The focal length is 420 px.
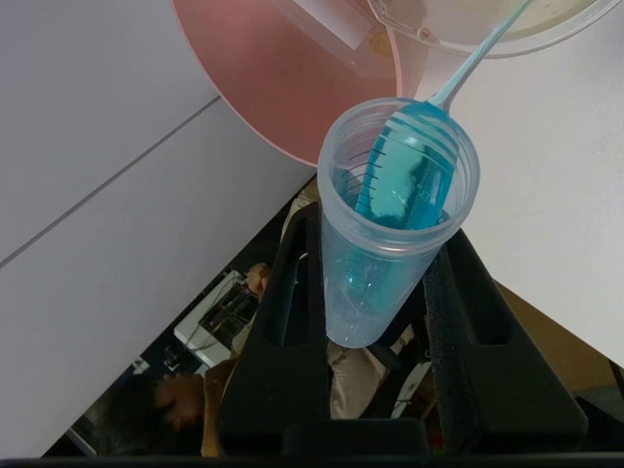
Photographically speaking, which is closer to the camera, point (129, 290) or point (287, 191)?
point (129, 290)

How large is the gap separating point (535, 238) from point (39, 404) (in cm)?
52.8

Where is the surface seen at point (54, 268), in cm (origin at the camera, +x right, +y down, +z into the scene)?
(-22.2, 3.0, 37.4)

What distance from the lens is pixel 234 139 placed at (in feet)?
1.63

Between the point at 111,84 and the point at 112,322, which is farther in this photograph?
the point at 112,322

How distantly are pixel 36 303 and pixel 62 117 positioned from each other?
0.582 ft

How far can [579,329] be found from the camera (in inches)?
13.02

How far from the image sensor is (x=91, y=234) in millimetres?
388

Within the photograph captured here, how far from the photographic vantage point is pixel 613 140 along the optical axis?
0.675ft

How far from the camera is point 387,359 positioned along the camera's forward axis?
1.02 meters

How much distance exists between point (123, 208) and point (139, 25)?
6.66 inches

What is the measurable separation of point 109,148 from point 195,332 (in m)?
2.46

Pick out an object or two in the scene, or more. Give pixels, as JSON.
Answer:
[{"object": "beaker", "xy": [484, 28]}]

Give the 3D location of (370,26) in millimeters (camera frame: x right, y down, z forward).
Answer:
(32, -113, 225)

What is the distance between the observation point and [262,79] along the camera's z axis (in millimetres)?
273

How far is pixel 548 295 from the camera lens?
1.064 ft

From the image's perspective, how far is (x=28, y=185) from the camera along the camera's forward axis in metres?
0.30

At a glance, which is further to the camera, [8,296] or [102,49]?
[8,296]
